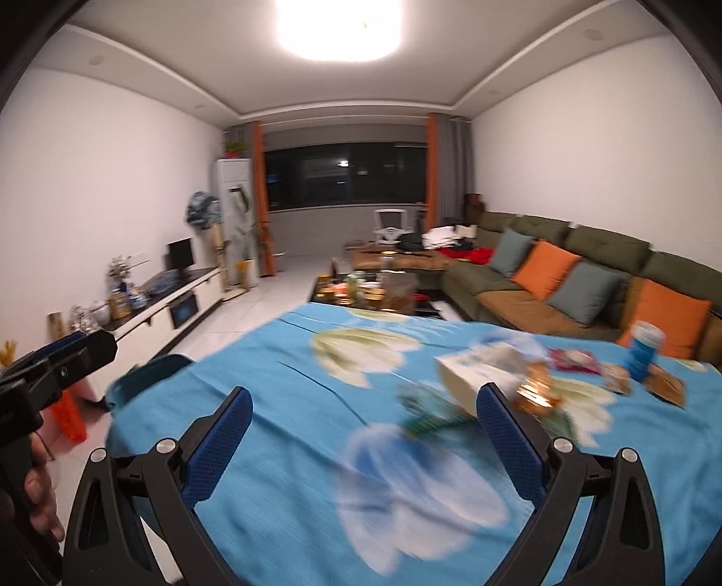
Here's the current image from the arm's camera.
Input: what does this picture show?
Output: it's a living room at night with a sofa along one wall, seen over a table covered by a blue flowered cloth with some items on it, and gripper jaws in the foreground.
Input: From the camera's viewpoint, is the point at (478, 374) closer in than the blue flowered cloth at (289, 405)? Answer yes or no.
Output: yes
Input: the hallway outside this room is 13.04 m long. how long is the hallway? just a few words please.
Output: 13.04 m long
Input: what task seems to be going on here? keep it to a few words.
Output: maybe tidying up the table
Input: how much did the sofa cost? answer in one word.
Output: unknown
